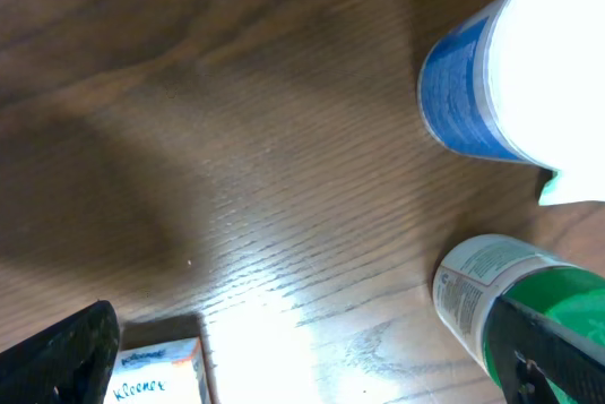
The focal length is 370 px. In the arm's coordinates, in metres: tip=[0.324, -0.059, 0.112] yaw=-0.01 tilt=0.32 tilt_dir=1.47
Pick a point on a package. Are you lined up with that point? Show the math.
Package: at (157, 377)
Where the gripper would land: (290, 236)
Offset right in the picture ≈ -0.072 m
Offset up in the picture ≈ -0.073 m
Picture right, in the arm's axes = (cos(yaw), sin(yaw)) = (cos(-0.01), sin(-0.01)) = (1.000, -0.010)
Picture up, in the arm's axes = (-sin(yaw), cos(yaw)) = (0.010, 1.000)
Move = offset right × picture right + offset up × picture up = -0.072 × (1.000, -0.010) + (-0.073) × (0.010, 1.000) = (-0.073, -0.072) m
Target = tip + move = (0.324, -0.059) + (-0.073, -0.072) = (0.251, -0.131) m
Length of the move = √((-0.073)² + (-0.072)²) = 0.103 m
Lined up (within 0.02 m)? 0.103 ≥ 0.02, so no
